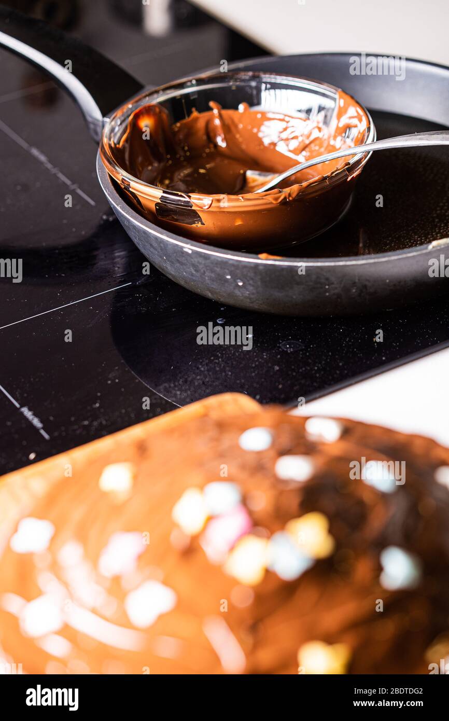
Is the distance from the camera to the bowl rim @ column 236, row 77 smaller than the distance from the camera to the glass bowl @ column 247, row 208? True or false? false
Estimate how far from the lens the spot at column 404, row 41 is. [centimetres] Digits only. 93.1
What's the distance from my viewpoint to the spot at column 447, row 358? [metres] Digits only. 0.599
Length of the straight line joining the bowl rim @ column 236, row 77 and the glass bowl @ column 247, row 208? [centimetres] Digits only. 15.7
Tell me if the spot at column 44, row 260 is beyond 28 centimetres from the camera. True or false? true
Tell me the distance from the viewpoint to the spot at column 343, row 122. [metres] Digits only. 0.686
